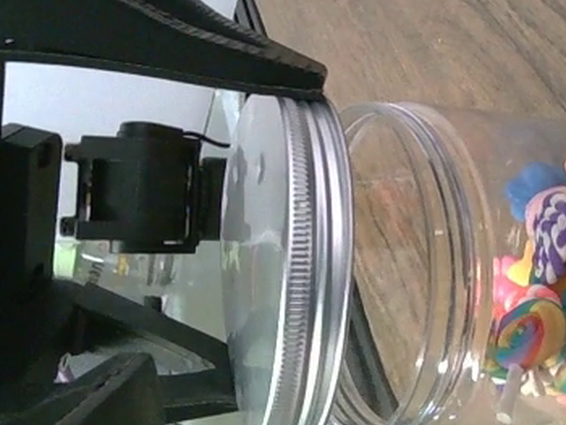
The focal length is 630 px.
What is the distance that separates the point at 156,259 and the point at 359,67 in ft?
1.685

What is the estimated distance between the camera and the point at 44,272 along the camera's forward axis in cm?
20.8

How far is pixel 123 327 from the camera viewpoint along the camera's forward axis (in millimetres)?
199

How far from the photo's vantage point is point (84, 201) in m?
0.427

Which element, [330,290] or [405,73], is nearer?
[330,290]

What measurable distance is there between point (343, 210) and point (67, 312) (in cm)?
11.4

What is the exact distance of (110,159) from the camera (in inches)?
16.88

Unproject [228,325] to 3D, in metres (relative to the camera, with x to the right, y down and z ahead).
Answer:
(-0.014, 0.031, 0.181)

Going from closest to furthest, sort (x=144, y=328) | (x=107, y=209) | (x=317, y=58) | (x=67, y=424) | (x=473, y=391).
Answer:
(x=67, y=424), (x=473, y=391), (x=144, y=328), (x=107, y=209), (x=317, y=58)

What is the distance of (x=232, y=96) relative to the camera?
2.272 ft

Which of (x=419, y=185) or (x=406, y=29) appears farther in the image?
(x=406, y=29)

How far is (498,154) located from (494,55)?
0.448 ft

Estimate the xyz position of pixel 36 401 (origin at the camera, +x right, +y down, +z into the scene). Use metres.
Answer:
(-0.059, 0.046, 0.167)

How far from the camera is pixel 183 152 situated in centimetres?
44.0

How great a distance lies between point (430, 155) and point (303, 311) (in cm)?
4.4

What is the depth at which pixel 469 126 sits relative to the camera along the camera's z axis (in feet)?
0.471

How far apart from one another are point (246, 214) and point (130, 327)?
66mm

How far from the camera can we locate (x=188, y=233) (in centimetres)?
44.6

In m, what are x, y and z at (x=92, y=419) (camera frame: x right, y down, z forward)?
(-0.022, 0.024, 0.079)

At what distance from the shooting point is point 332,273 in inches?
4.62

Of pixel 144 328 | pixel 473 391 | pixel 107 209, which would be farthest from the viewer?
pixel 107 209

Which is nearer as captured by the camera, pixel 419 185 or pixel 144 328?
pixel 419 185

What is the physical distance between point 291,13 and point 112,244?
23.5 cm
